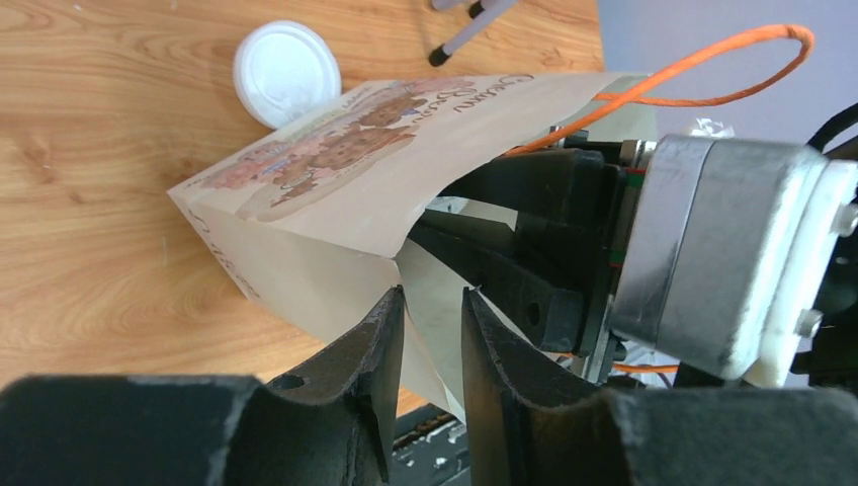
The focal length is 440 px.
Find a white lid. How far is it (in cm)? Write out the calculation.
Position in the image: (287, 81)
Edges: (238, 94), (327, 46)
Apparent size = √((327 − 238)² + (94 − 46)²) = 101 px
True size ≈ 9.3 cm
Distance = focal length × true size ÷ apparent size = 440 × 9.3 ÷ 101 = 40.5 cm
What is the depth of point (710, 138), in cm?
7.6
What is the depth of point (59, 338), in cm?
30.1
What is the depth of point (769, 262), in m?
0.069
